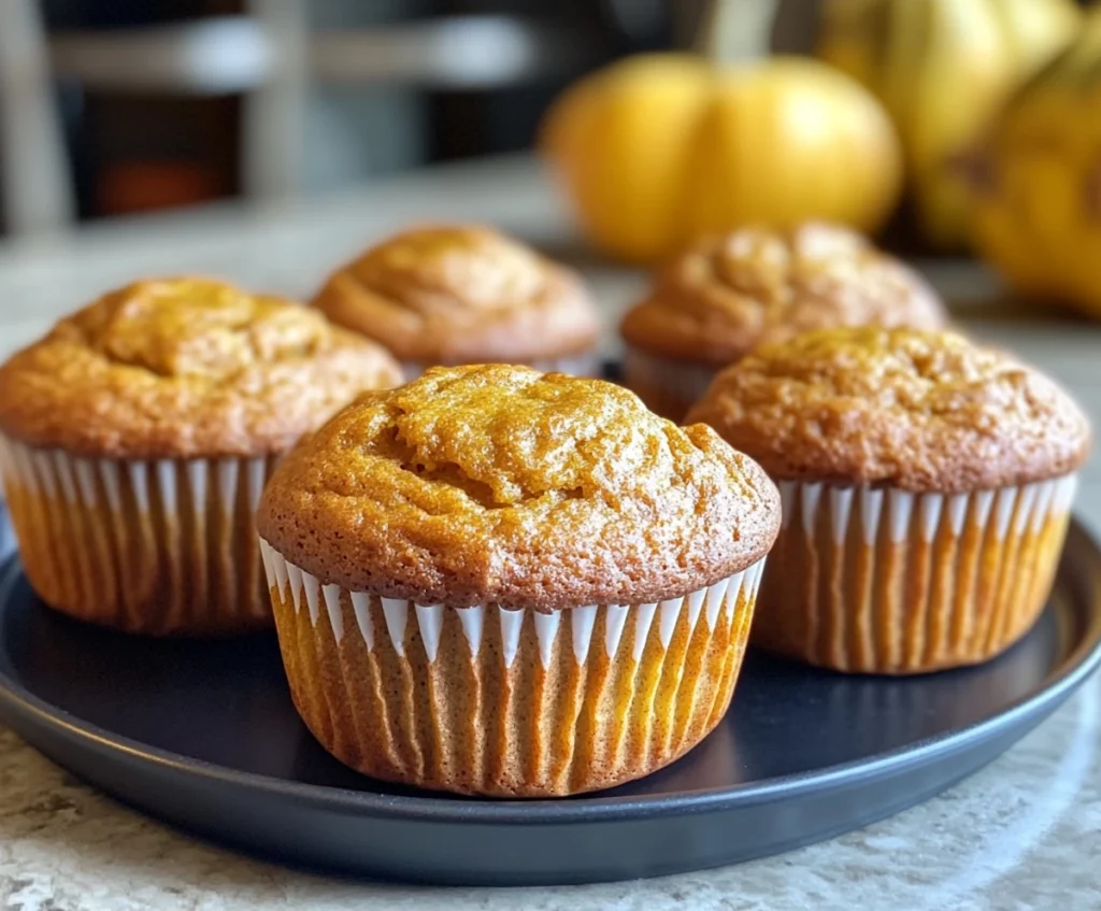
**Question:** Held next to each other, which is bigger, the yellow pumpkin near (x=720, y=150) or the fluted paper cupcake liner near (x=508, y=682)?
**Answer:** The yellow pumpkin

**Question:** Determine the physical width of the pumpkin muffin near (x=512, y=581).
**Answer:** About 2.8 inches

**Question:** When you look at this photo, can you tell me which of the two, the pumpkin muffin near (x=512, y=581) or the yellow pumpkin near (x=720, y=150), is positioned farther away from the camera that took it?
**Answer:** The yellow pumpkin

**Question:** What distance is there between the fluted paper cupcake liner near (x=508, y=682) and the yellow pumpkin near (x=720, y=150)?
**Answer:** About 14.8 inches

